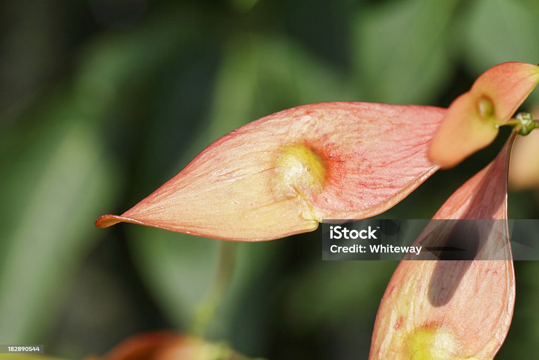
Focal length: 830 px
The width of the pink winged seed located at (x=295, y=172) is 0.5 inches.
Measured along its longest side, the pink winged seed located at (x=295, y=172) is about 1.5 inches.
